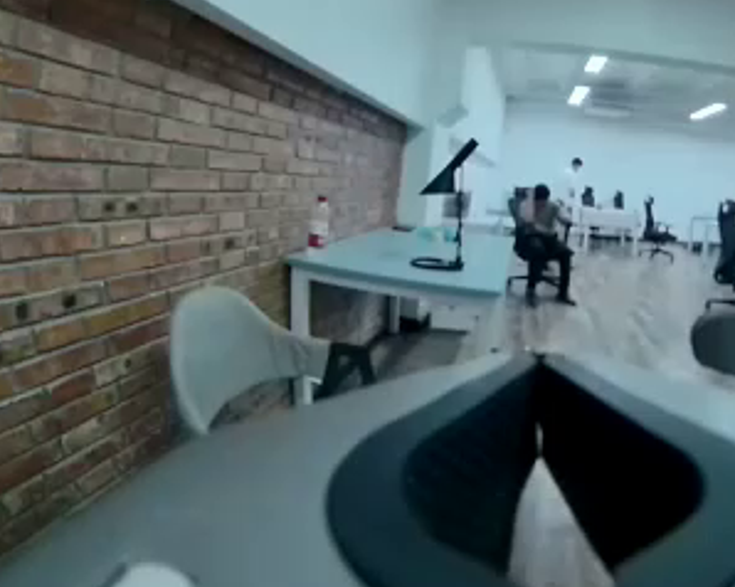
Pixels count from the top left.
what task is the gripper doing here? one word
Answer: Unclear
is the point at (339, 272) closer than 70cm to the camera
Answer: nope
Would you say the point at (521, 38) or the chair near (245, 348) is farther from the camera?
Answer: the point at (521, 38)
How far is the point at (420, 53) located from the chair near (245, 348) in centimeters?
Answer: 184cm
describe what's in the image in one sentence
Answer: A wide view of an office-like room with a brick wall on the left, a light table holding a black lamp and a bottle, a pale chair beside it, people in the background, and dark gripper jaws in the foreground.
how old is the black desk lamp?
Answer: Can't tell the lamp's age from the photo.
